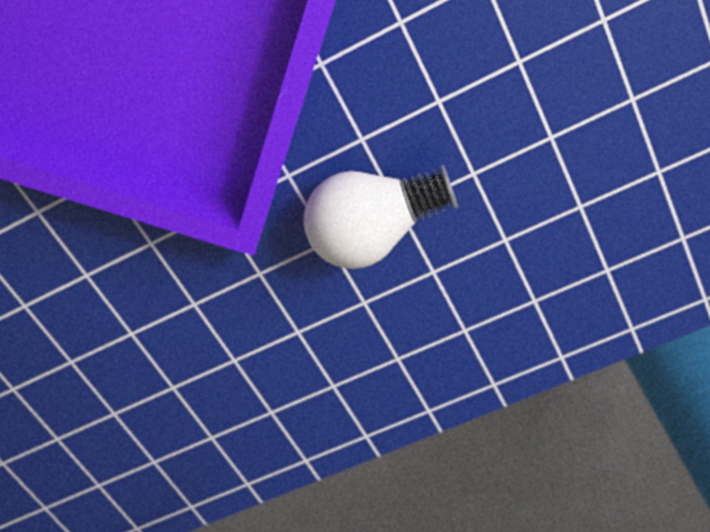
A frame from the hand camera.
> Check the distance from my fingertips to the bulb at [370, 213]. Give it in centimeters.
11.9
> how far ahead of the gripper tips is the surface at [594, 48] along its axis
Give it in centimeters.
14.5
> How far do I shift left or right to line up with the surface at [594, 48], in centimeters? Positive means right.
6.9
